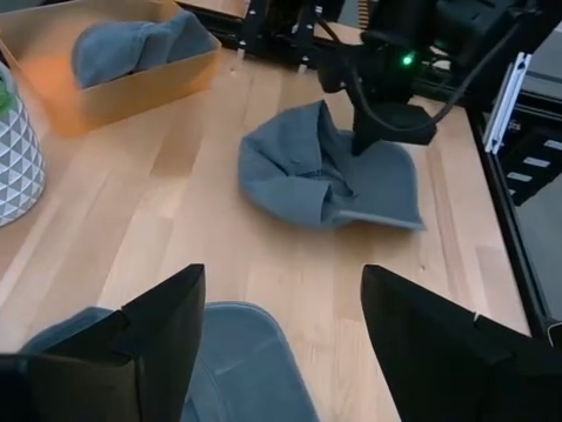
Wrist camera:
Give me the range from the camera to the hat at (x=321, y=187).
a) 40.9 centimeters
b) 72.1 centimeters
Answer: a
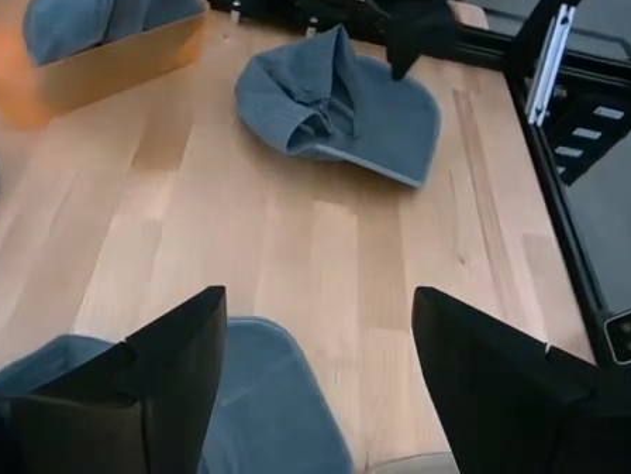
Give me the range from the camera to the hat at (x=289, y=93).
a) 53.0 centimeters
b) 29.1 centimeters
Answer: a
